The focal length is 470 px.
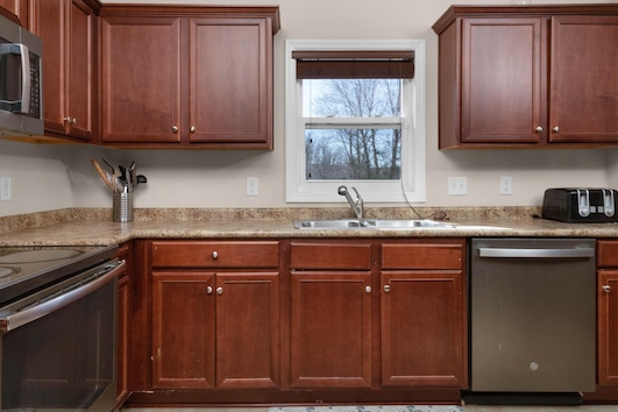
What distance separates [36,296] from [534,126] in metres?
2.54

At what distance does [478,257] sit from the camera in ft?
7.58

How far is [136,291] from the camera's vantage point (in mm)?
2238

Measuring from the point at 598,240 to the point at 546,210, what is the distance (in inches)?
21.7

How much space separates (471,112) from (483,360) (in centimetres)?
132

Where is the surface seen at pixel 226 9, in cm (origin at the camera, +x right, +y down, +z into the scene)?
(-45, -106, 252)

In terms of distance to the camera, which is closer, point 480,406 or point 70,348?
point 70,348

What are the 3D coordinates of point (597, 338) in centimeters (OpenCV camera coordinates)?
(142, 65, 234)

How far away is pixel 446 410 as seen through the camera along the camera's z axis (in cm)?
234

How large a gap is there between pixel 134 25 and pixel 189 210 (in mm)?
1100

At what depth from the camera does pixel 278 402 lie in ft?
7.79

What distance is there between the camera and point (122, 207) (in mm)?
2747

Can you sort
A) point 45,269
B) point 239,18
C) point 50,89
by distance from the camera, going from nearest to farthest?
point 45,269, point 50,89, point 239,18

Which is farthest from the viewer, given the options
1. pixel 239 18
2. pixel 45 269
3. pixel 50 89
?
pixel 239 18

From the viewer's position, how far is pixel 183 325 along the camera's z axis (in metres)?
2.27

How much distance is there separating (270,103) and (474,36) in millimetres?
1190

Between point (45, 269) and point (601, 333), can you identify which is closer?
point (45, 269)

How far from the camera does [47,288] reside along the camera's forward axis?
1326mm

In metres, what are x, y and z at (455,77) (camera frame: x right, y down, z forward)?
(0.82, -0.72, 2.65)

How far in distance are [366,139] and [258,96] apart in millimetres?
829

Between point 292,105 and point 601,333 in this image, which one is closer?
point 601,333

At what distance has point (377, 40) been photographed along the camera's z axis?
2928 millimetres

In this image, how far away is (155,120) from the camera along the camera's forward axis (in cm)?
255
